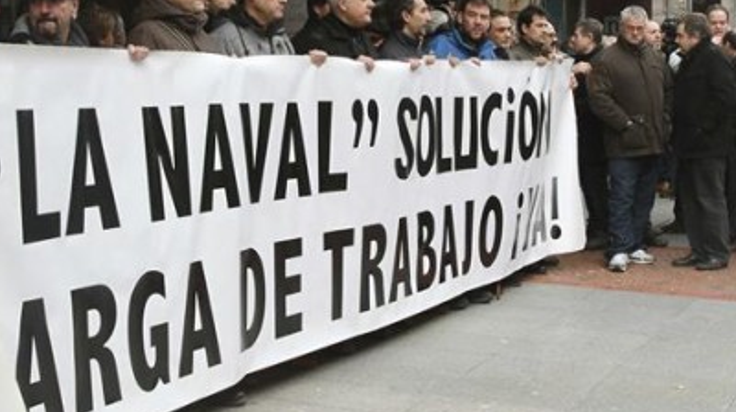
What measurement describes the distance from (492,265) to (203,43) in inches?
111

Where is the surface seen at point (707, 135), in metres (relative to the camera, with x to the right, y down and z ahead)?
(2.51, -0.52, 9.04)

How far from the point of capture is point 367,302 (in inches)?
246

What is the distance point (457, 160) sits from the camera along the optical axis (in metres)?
7.19

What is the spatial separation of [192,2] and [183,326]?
4.99 ft

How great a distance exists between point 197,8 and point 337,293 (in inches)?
59.8

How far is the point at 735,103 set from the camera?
908 centimetres

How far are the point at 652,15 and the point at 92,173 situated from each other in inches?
725

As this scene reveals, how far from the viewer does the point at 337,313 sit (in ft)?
19.6

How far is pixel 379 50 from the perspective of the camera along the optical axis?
7460 millimetres

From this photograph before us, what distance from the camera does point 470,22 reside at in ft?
26.5

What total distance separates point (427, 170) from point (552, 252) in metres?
2.16

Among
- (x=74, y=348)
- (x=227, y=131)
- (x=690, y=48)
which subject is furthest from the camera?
(x=690, y=48)

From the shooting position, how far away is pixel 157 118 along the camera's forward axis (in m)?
4.67

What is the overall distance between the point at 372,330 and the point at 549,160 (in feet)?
8.92

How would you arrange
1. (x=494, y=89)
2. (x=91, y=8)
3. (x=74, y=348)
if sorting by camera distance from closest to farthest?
(x=74, y=348), (x=91, y=8), (x=494, y=89)

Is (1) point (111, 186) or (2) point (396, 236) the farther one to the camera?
(2) point (396, 236)

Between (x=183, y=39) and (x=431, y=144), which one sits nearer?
(x=183, y=39)

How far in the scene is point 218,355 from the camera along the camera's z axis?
5.04 m

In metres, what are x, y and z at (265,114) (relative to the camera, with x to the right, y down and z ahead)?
(-0.44, -0.40, 5.36)

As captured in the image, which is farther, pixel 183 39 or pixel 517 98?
pixel 517 98

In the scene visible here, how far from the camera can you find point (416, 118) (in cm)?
674

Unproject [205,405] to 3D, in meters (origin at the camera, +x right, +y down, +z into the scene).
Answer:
(-0.70, 0.86, 5.31)
